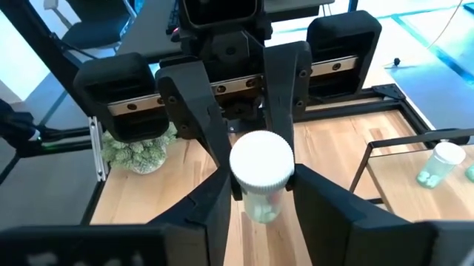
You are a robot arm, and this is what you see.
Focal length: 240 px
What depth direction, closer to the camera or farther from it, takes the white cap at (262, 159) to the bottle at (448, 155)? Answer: farther
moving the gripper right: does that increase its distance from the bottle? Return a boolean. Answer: false
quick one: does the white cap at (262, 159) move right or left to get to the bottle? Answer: right
